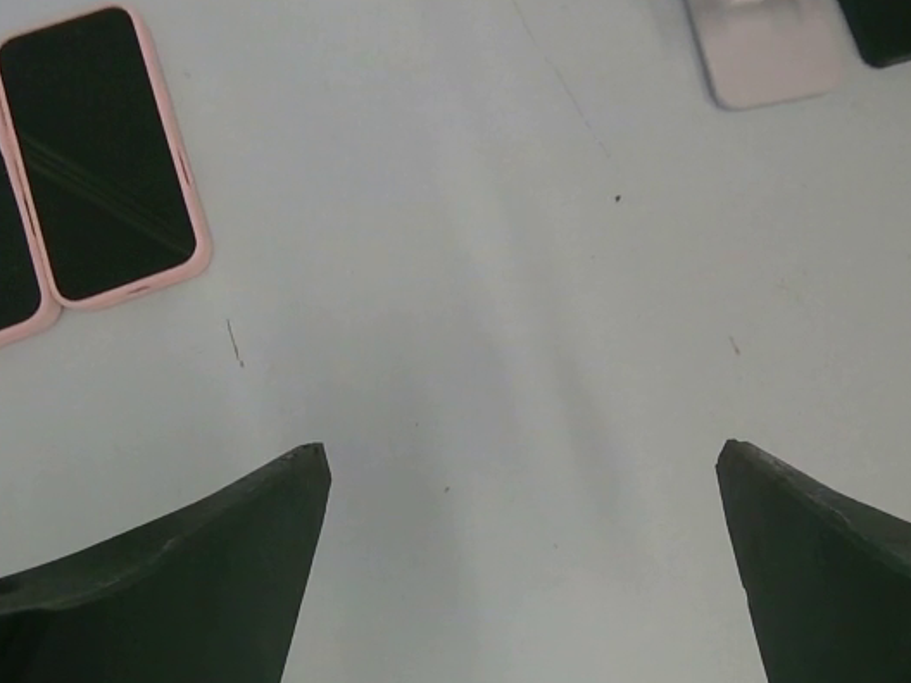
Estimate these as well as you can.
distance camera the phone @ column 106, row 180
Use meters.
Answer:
0.321 meters
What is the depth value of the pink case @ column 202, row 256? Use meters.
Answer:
0.319 meters
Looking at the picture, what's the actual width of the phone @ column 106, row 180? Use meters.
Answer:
0.077 meters
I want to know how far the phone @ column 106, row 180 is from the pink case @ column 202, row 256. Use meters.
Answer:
0.061 meters
